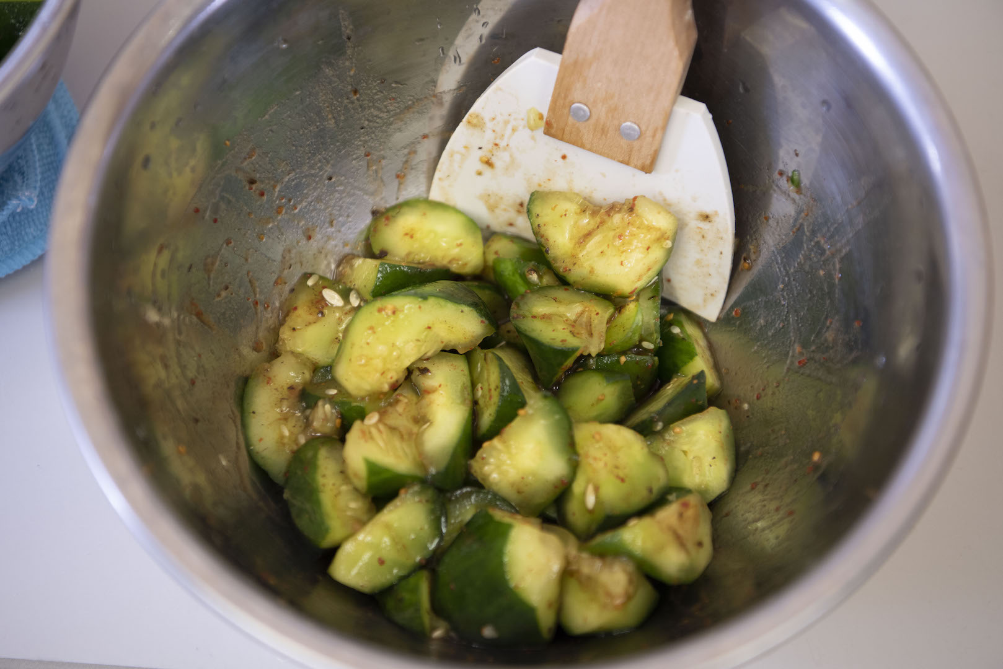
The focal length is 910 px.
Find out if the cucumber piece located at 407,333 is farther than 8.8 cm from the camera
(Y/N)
Y
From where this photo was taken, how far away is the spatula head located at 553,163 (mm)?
243 mm
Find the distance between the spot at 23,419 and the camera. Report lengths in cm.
24 cm
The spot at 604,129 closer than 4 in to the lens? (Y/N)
N
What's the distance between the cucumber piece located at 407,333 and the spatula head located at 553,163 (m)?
0.06 m
